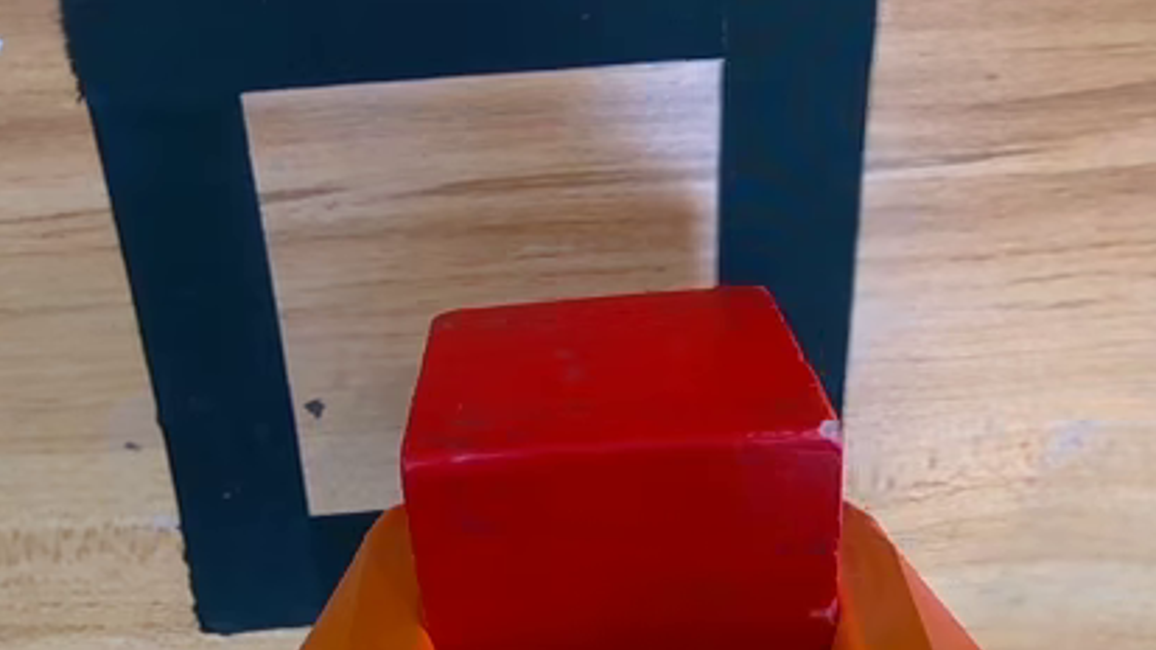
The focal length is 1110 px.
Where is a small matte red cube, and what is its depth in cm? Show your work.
Position in the image: (622, 463)
Opposite edges: (416, 548), (838, 521)
Apparent span = √((838 - 416)² + (548 - 521)²) = 423 px
Actual span ≈ 3.9 cm
Distance from the camera = focal length × actual span / apparent span = 1110 × 3.9 / 423 = 10.2 cm
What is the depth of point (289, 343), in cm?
15.7
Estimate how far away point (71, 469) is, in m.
0.16
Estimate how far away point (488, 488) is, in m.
0.10
